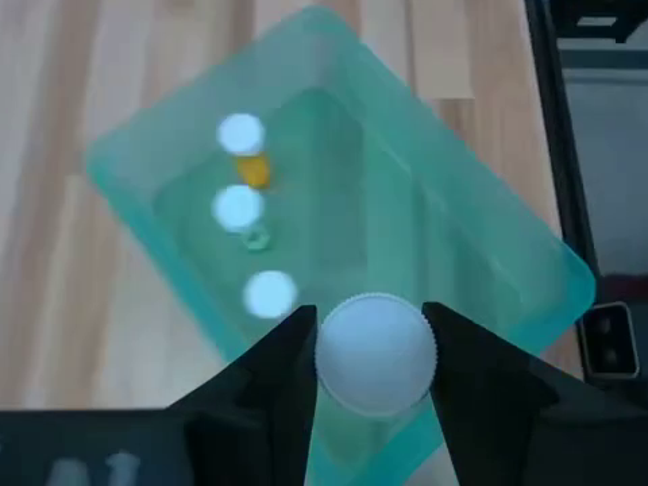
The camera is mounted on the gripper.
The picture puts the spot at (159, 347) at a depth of 29.8 centimetres.
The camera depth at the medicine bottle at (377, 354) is 9.3 centimetres.
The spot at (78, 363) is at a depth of 29.4 centimetres.
